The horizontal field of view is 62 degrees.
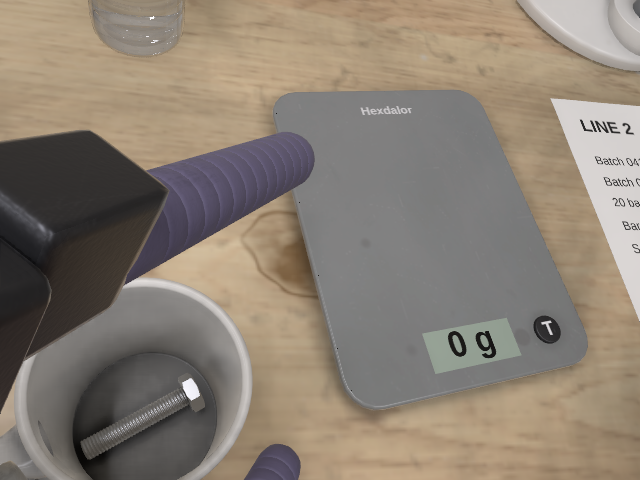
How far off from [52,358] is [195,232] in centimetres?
13.8

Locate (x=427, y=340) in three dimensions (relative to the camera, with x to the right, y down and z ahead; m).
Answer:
(0.063, 0.059, 0.311)

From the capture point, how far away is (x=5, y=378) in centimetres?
6.0

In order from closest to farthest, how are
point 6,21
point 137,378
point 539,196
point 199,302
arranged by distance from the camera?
point 199,302, point 137,378, point 6,21, point 539,196

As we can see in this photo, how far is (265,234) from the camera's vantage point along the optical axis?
337 mm

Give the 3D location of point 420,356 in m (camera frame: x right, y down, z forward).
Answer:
(0.058, 0.067, 0.306)

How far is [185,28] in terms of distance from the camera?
0.40 m

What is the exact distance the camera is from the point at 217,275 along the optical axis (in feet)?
1.04

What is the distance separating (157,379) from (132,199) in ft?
0.74

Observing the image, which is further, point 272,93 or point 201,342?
point 272,93

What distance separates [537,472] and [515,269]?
0.403 feet

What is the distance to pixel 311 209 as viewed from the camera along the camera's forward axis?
332 mm

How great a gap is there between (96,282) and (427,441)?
0.27m

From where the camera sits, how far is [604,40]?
1.640 ft

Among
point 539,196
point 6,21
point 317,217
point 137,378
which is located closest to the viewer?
point 137,378

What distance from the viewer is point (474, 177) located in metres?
0.38

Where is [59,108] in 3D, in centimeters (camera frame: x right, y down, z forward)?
(-16.6, -8.4, 34.1)

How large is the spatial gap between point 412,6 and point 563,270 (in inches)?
10.51

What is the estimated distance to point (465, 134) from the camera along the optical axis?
0.40 meters

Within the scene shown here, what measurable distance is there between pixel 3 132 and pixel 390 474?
0.30 metres

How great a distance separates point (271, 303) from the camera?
12.47 inches

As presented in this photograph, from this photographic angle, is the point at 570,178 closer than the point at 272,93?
No

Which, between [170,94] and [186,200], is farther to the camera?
[170,94]
